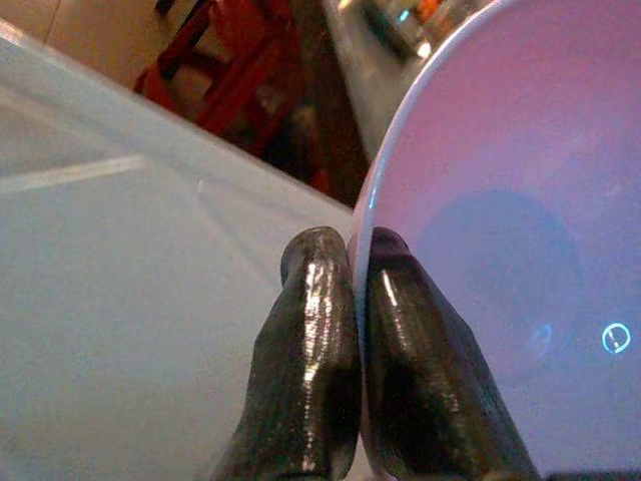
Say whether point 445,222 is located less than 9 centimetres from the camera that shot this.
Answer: No.
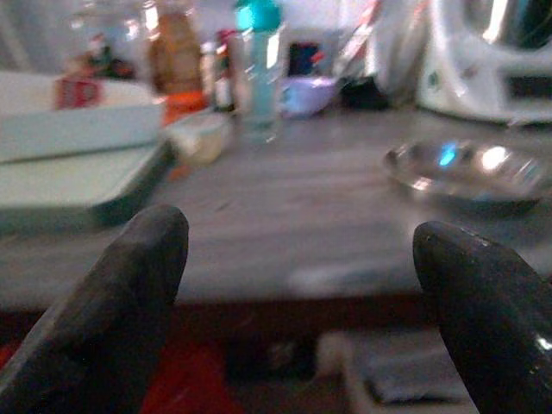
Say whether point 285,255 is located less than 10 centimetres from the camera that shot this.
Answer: No.
